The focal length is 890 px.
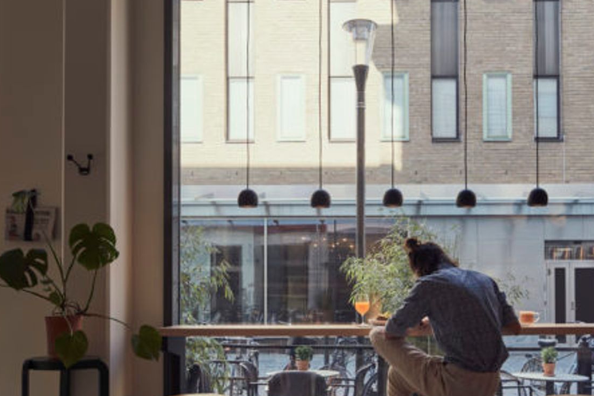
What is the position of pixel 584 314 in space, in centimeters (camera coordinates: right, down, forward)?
(190, 77, 576)

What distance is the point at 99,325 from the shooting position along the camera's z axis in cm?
537

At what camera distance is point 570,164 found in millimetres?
5969

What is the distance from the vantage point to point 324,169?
6206 millimetres

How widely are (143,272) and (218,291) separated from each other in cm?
51

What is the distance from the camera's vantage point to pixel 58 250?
5900 millimetres

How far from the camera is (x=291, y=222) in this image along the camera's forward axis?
6.15 meters

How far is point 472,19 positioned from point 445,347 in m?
2.46

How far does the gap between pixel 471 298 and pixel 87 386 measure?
7.68ft

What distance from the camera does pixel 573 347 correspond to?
570 centimetres

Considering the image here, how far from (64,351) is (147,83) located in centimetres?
197

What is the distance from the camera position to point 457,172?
245 inches

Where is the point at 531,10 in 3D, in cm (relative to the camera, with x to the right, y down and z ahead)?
(162, -130, 615)

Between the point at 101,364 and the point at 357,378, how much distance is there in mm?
1703

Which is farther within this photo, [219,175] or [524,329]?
[219,175]

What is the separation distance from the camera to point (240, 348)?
19.6ft

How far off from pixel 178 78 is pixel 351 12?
1291mm

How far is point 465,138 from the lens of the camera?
621 cm

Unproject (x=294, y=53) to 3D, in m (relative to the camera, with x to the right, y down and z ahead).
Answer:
(-0.01, -1.00, 6.31)
